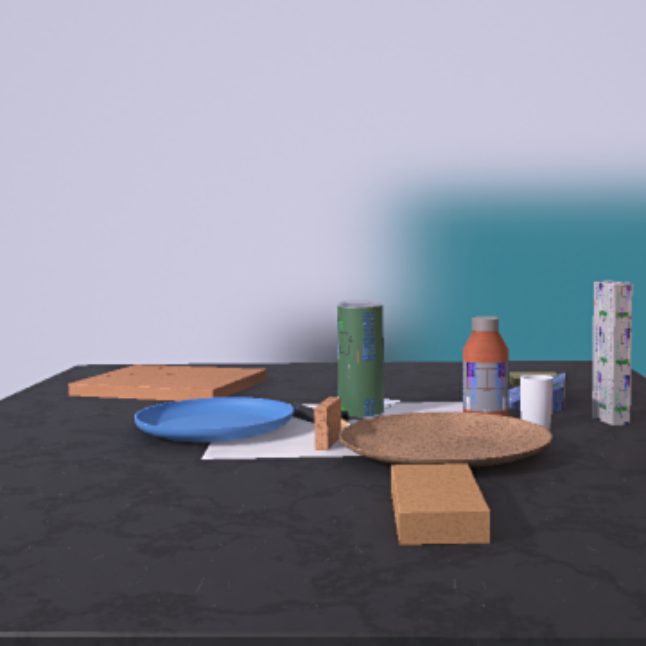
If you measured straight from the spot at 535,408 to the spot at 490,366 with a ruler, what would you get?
6.8 centimeters

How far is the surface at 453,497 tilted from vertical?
90 degrees

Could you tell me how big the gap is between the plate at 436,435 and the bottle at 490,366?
3.1 centimeters

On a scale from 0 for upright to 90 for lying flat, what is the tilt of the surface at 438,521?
2 degrees

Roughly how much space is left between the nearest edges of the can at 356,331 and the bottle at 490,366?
9.1 centimeters

